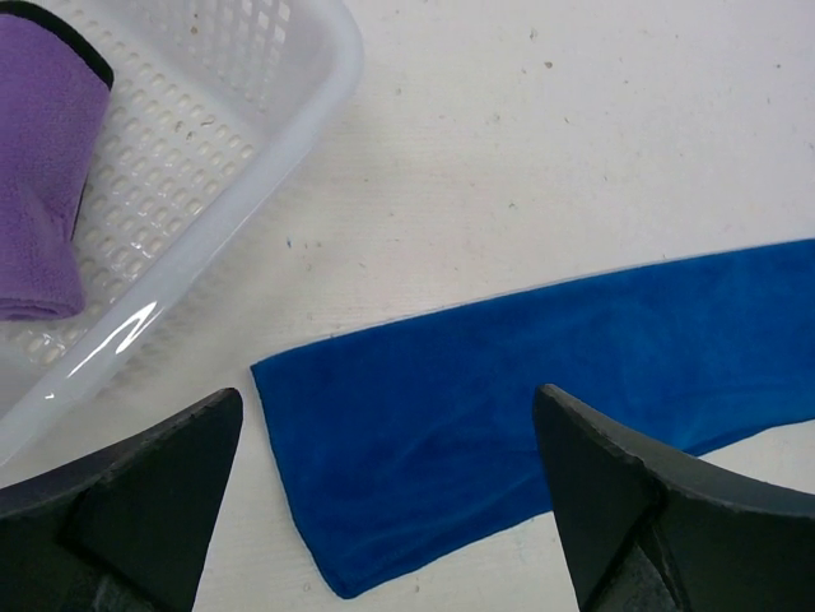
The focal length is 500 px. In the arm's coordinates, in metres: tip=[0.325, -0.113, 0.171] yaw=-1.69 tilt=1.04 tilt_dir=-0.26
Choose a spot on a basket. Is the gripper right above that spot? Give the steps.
Basket: pixel (191, 115)
Where the gripper would land: (336, 397)
Gap right in the picture: about -0.094 m
Gap up in the picture: about 0.167 m
Picture right, in the arm's axes = (cos(yaw), sin(yaw)) = (cos(-1.69), sin(-1.69)) = (-0.119, -0.993)
Picture up, in the arm's axes = (-sin(yaw), cos(yaw)) = (0.993, -0.119)
Move = gap right * picture right + gap up * picture up = -0.094 * (-0.119, -0.993) + 0.167 * (0.993, -0.119) = (0.177, 0.073) m
Target = tip + move = (0.325, -0.113) + (0.177, 0.073) = (0.502, -0.040) m
Length of the move = sqrt(0.177^2 + 0.073^2) = 0.191 m
Lined up (within 0.02 m)? 0.191 >= 0.02, so no
